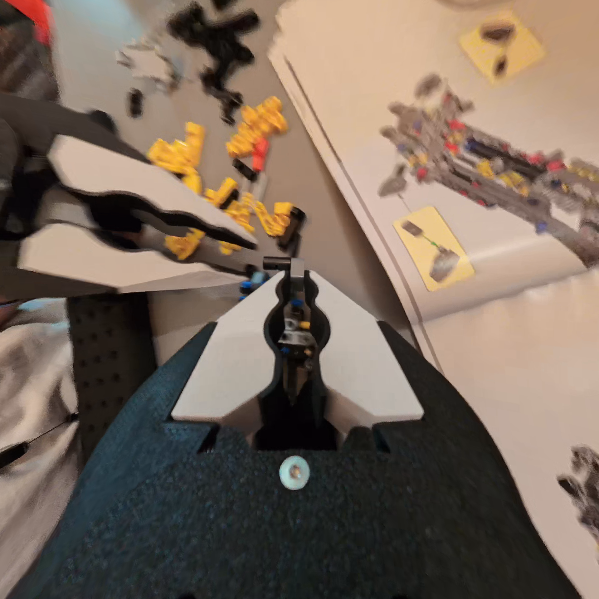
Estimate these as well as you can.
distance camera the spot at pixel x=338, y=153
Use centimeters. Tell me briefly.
The spot at pixel x=338, y=153 sits 17.7 centimeters from the camera.
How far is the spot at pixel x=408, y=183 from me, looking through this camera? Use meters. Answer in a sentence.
From the viewpoint of this photo, the spot at pixel x=408, y=183 is 0.152 meters away.
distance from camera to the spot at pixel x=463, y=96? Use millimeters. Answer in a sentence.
The spot at pixel x=463, y=96 lies at roughly 152 millimeters from the camera.
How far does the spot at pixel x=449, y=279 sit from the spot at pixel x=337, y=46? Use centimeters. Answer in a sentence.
The distance separating the spot at pixel x=337, y=46 and the spot at pixel x=449, y=279 is roughly 19.2 centimeters.
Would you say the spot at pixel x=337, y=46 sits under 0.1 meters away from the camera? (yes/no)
No
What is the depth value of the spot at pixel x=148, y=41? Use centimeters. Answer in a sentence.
Along the camera's viewing axis, the spot at pixel x=148, y=41 is 25.7 centimeters out.
